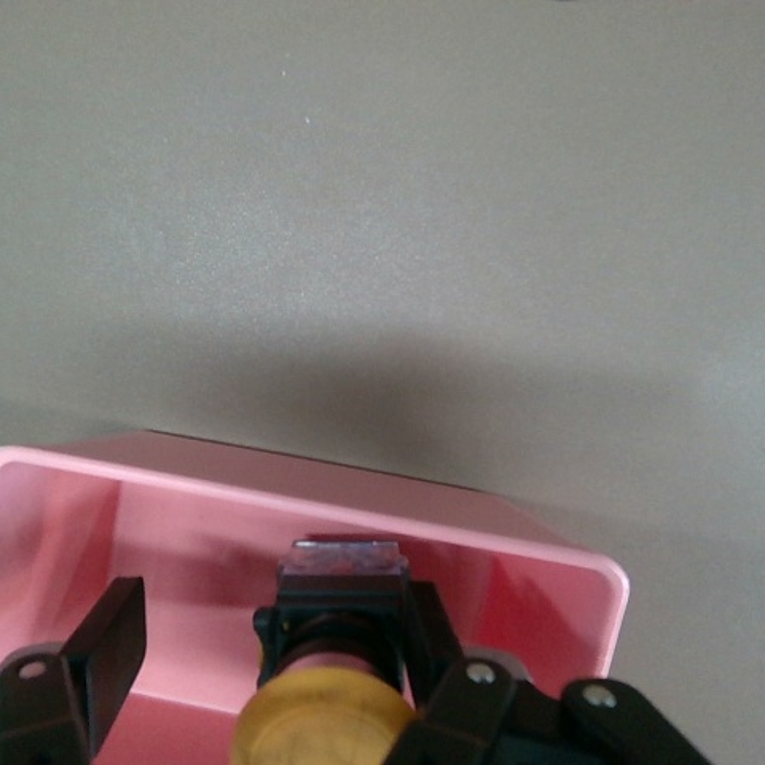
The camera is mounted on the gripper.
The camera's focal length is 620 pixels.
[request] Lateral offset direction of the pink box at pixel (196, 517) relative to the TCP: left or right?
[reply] left
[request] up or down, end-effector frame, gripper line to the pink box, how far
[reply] 11 mm up
